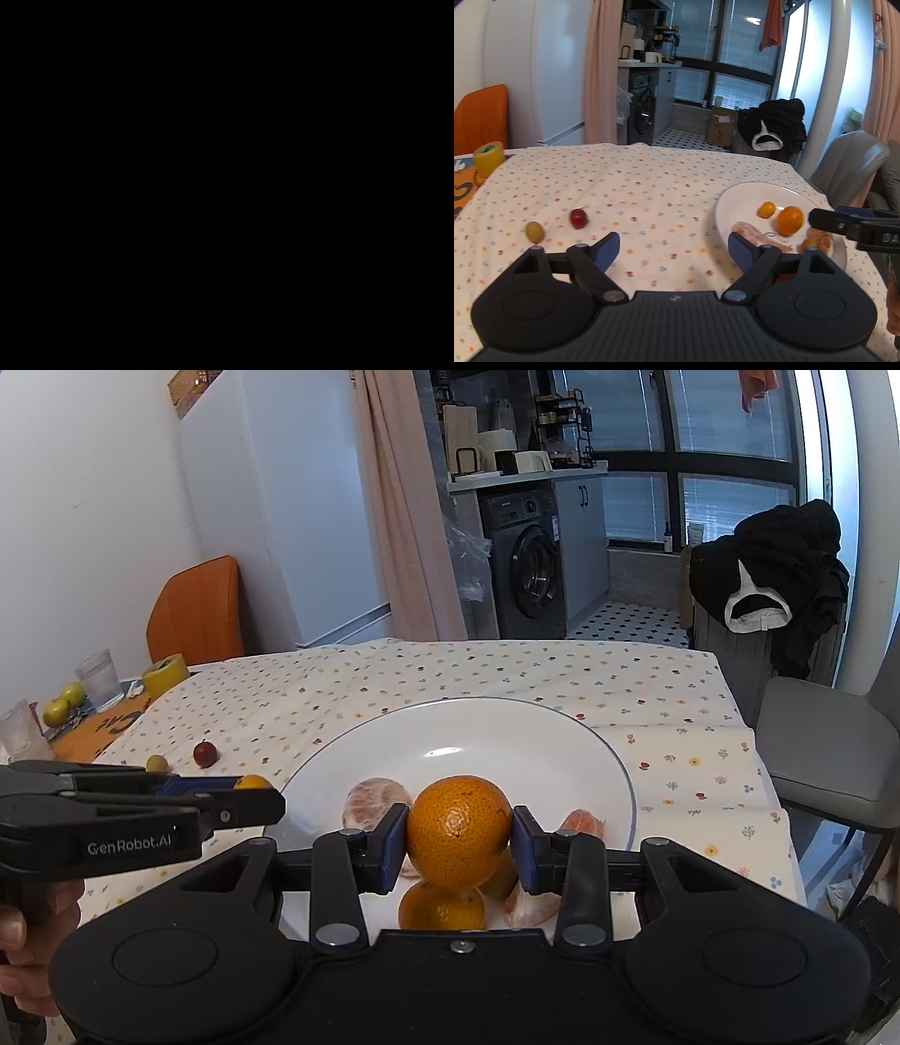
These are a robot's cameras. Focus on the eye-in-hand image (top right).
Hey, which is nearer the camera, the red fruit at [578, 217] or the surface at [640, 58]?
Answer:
red fruit at [578, 217]
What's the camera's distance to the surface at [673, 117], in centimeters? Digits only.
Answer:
272.1
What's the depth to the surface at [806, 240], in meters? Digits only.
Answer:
0.239
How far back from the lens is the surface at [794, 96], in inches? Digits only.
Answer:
60.3
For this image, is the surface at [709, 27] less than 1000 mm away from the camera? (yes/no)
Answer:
no
